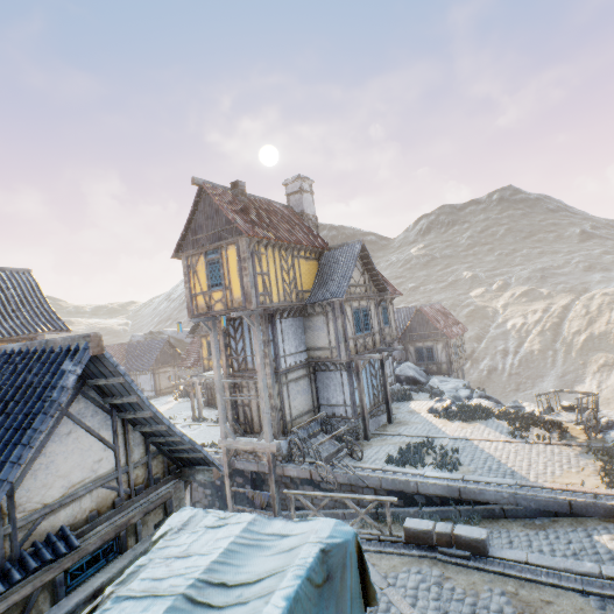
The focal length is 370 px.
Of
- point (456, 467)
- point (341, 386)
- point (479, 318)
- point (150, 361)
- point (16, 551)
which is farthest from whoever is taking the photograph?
point (479, 318)

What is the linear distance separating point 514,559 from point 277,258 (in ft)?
44.1

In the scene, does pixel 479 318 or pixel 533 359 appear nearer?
pixel 533 359

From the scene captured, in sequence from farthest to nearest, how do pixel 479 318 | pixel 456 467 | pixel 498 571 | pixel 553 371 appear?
pixel 479 318 → pixel 553 371 → pixel 456 467 → pixel 498 571

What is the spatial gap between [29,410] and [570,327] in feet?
213

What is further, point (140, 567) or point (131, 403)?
point (131, 403)

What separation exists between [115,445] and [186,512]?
5.67 ft

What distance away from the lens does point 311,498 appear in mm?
16131

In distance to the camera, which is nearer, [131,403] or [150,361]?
[131,403]

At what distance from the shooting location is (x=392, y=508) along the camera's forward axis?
555 inches

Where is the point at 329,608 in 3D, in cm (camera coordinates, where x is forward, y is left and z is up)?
(486, -29, -382)

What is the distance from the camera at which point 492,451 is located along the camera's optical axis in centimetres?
1491

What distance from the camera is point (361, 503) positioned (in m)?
14.8

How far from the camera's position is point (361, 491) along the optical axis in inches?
583

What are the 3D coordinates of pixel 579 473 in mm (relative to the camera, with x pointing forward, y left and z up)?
(12188, -9117, -5556)

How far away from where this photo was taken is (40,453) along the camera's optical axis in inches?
220

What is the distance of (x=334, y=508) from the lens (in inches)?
611

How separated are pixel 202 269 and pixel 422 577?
13800 mm

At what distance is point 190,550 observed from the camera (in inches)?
225

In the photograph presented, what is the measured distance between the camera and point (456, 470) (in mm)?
13689

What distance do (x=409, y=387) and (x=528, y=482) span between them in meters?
15.6

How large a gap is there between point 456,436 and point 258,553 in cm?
1384

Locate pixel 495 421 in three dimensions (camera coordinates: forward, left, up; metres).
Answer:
(18.32, -9.43, -5.68)
